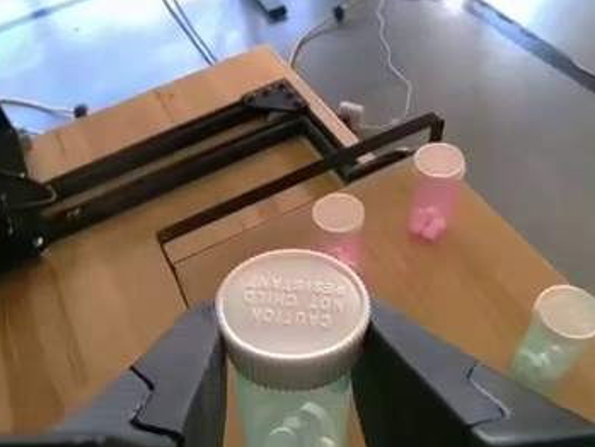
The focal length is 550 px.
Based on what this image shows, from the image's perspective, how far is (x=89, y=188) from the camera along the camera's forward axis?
0.60 m

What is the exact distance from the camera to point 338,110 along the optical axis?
1.94 m

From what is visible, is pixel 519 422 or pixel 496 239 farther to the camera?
pixel 496 239

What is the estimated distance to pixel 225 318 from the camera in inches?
3.64

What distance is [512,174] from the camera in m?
1.71

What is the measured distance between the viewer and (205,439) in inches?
2.97

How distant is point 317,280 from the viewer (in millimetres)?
99

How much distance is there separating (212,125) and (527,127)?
145.9 centimetres

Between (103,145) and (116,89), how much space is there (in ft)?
5.26

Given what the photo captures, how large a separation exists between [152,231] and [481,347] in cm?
36.2

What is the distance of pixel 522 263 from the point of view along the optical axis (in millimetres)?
340

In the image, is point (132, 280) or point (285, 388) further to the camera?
point (132, 280)

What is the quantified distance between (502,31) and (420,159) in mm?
2087

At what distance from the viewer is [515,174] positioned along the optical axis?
1.71 meters

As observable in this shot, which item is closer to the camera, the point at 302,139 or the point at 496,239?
the point at 496,239

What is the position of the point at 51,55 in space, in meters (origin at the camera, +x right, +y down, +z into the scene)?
(-1.077, -0.737, 2.316)

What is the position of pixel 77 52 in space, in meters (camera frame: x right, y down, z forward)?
(-0.956, -0.746, 2.308)

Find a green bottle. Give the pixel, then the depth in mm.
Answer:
[292,386], 91 mm
